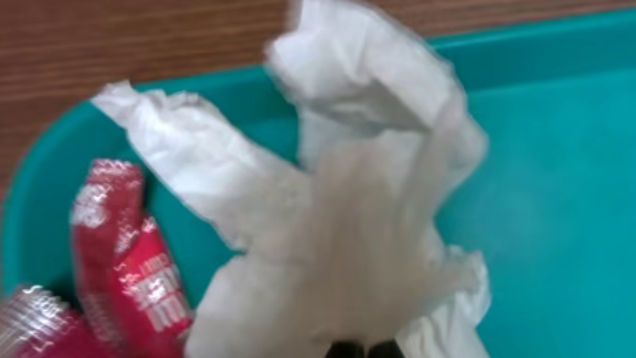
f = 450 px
Q1. camera to pixel <548, 346> distance pls
Measure in centimeters. Format: JSON
A1. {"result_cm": 13.0}

Q2. What's the depth to pixel <391, 4>? Measure in centimeters. Format: JSON
A2. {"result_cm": 15.6}

Q3. camera to pixel <439, 266> distance pls
Measure in centimeters. Format: JSON
A3. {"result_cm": 11.4}

Q4. Of the two, pixel <413, 211> and pixel <86, 266>, which one is farther back? Format: JSON
A4. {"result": "pixel <86, 266>"}

Q5. the camera and pixel <215, 350> less than 22 centimetres apart? Format: JSON
A5. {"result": true}

Q6. In three-dimensional space, how far apart are pixel <215, 350> and pixel <548, 346>? Measure in centimeters. Format: JSON
A6. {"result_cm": 10.1}

Q7. Give me the direct distance from pixel <413, 211> to pixel <391, 4>. Measure in centimeters. Format: JSON
A7. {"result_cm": 8.1}

